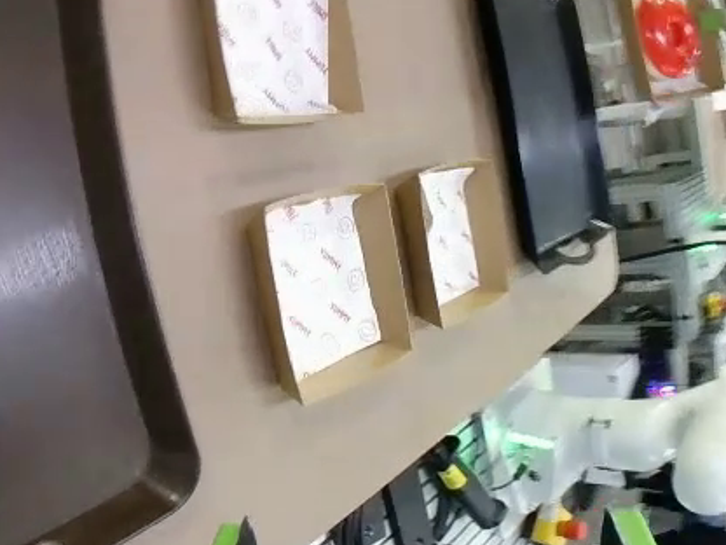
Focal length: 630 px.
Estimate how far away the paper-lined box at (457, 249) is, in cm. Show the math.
Physical size: about 15.3 cm
Endpoints: (444, 166), (468, 316)
Size in the image = sqrt((468 - 444)^2 + (316 - 166)^2) = 152 px
Distance from the camera = focal length * physical size / size in the image = 630 * 15.3 / 152 = 63.4 cm
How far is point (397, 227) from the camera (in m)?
0.564
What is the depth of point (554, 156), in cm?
81.7
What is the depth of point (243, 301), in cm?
42.7
